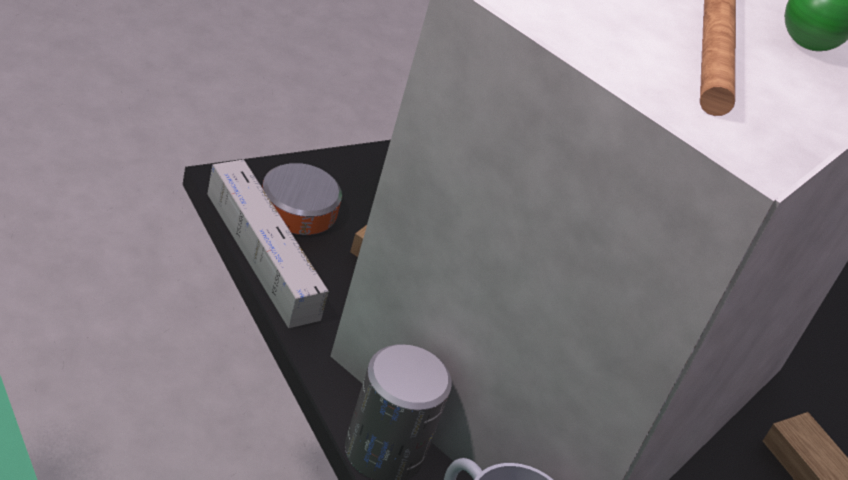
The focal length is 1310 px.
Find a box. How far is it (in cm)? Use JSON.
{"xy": [267, 244], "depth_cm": 130.4}
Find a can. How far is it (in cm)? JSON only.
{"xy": [303, 197], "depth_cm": 138.2}
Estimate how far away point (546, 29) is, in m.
0.975
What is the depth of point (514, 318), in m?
1.085
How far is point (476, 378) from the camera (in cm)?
114.5
